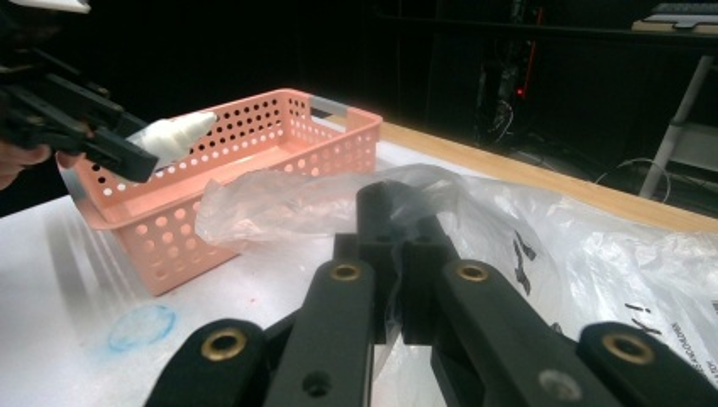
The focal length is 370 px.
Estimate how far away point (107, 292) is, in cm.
32.1
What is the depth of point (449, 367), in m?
0.074
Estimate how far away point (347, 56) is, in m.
1.431
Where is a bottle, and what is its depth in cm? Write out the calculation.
Location: (175, 131)
Opposite edges: (148, 150), (216, 116)
Apparent size = sqrt((216 - 148)^2 + (150 - 116)^2) = 76 px
True size ≈ 5.2 cm
Distance from the camera = focal length * true size / apparent size = 370 * 5.2 / 76 = 25.3 cm
